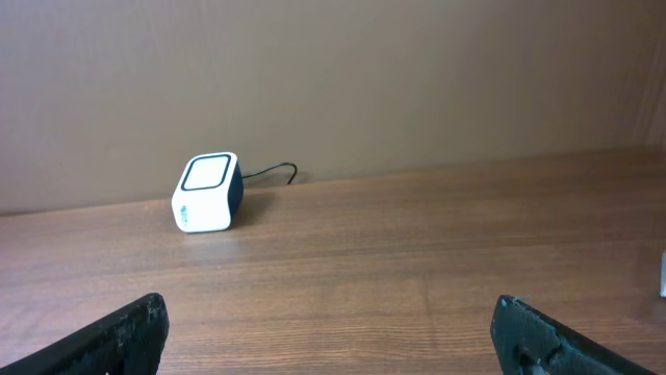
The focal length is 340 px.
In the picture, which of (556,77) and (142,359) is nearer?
(142,359)

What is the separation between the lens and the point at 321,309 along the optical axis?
348 millimetres

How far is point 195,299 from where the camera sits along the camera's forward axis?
38.8cm

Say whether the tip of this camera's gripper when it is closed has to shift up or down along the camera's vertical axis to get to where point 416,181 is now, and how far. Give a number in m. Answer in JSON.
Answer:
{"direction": "up", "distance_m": 0.043}

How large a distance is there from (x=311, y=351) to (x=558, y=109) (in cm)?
57.7

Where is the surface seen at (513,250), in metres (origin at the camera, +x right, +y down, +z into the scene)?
(0.214, 0.074, 0.391)

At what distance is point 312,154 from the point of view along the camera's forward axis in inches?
25.03

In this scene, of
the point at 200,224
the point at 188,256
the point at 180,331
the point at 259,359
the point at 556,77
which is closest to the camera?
the point at 259,359

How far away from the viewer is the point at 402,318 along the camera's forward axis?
0.324 metres

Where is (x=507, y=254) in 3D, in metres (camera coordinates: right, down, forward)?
(0.205, 0.078, 0.387)

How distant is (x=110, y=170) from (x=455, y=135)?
0.666m

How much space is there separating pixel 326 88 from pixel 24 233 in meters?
0.607

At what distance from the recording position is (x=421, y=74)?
22.33 inches

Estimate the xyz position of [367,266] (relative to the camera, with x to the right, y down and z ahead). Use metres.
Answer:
(0.045, 0.094, 0.402)

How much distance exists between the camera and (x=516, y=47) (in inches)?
21.45

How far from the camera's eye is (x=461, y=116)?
59.6 cm

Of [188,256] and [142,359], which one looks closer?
[142,359]

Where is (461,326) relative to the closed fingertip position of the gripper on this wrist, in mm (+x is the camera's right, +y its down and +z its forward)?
(121, 93, 212)

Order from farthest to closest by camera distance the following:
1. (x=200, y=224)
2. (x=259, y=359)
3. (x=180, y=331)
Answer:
(x=200, y=224)
(x=180, y=331)
(x=259, y=359)

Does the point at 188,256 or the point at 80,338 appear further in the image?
the point at 188,256

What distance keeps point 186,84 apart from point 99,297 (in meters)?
0.361

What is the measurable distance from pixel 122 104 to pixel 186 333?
1.506ft

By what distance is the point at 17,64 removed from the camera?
580mm

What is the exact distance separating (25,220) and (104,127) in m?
0.257

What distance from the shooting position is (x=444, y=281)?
362mm

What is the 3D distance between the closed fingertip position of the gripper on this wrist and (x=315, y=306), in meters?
0.274

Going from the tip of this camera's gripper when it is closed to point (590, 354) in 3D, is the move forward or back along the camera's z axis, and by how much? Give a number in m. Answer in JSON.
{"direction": "back", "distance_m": 0.033}
